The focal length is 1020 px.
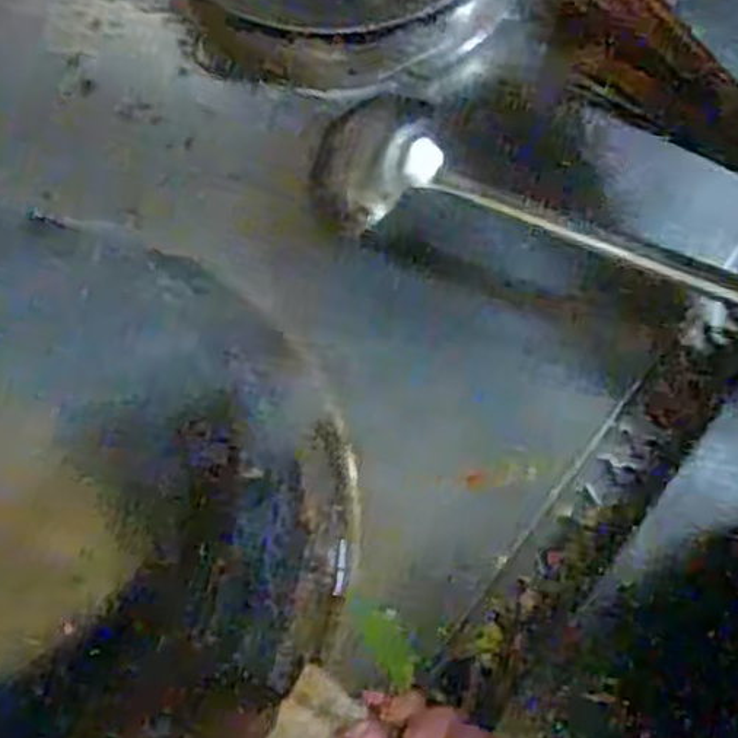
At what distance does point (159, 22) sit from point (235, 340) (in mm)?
321

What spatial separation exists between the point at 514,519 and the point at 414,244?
20.5 cm

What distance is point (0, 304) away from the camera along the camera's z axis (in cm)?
73.5

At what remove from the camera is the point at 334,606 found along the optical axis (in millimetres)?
679

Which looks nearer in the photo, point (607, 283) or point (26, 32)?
point (607, 283)

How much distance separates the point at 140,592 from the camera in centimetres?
68.0

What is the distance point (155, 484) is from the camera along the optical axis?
71.0cm

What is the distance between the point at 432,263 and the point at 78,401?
0.865 ft

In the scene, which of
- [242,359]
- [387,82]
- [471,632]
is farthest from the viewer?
[387,82]

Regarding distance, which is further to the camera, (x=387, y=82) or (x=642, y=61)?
(x=387, y=82)

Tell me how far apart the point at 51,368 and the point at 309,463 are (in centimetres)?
19.0

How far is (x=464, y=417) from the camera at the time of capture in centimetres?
71.8

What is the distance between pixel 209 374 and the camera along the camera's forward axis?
0.731 meters

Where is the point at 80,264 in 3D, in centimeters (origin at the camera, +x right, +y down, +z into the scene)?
(-20.4, -7.6, 74.6)

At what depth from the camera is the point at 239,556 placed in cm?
69.6

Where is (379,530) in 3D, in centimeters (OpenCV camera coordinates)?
(0.9, 10.9, 70.2)

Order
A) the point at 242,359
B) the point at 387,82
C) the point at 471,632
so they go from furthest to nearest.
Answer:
the point at 387,82
the point at 242,359
the point at 471,632

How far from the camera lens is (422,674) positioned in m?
0.654

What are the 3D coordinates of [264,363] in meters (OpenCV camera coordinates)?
(-0.073, -0.005, 0.735)

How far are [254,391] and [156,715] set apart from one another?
21.9cm

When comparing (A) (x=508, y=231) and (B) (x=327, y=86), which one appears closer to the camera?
(A) (x=508, y=231)

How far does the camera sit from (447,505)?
2.316ft

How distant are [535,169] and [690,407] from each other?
0.706 ft
